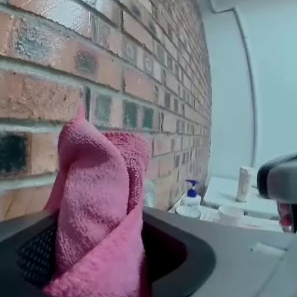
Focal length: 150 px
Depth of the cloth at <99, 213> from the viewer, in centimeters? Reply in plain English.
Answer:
About 6.5 cm from the camera.
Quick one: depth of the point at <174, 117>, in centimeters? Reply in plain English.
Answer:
I'd estimate 47.9 cm.
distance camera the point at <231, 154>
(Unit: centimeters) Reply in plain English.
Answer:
I'd say 127.8 cm.
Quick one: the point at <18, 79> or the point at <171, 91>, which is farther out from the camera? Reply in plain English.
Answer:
The point at <171, 91> is further away.
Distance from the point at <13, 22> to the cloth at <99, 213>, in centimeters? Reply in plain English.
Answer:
Somewhere around 18.2 cm.
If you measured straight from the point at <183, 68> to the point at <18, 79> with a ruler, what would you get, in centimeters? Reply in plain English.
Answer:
57.4 cm
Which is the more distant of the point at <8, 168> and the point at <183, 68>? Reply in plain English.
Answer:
Probably the point at <183, 68>.
